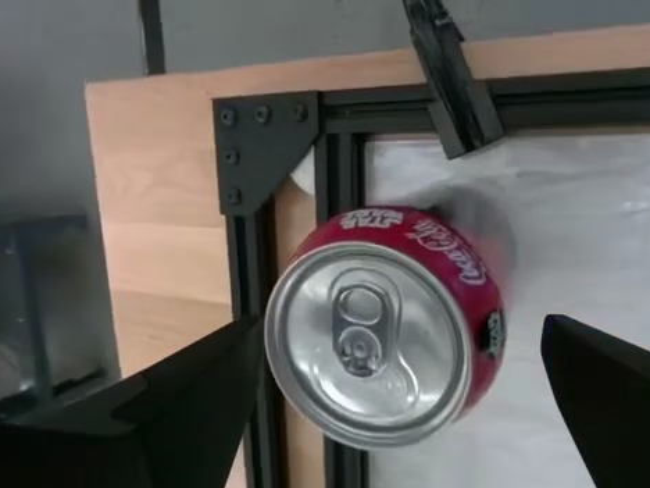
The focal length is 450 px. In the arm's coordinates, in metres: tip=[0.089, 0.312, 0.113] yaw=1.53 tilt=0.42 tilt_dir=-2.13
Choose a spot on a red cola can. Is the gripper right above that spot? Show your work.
Red cola can: pixel (386, 327)
Going straight down, the gripper lands at: (432, 296)
Offset right in the image ~ -0.015 m
Offset up in the image ~ -0.013 m
Image right, in the arm's axes = (cos(yaw), sin(yaw)) = (cos(1.53), sin(1.53)) = (0.041, 0.999)
Image up, in the arm's axes = (-sin(yaw), cos(yaw)) = (-0.999, 0.041)
Move = offset right * image right + offset up * image up = -0.015 * (0.041, 0.999) + (-0.013) * (-0.999, 0.041) = (0.012, -0.016) m
New position = tip + move = (0.089, 0.312) + (0.012, -0.016) = (0.101, 0.296) m
Distance to move = sqrt(0.012**2 + (-0.016)**2) = 0.02000 m
Lined up (within 0.02 m)? 0.02000 >= 0.02, so no
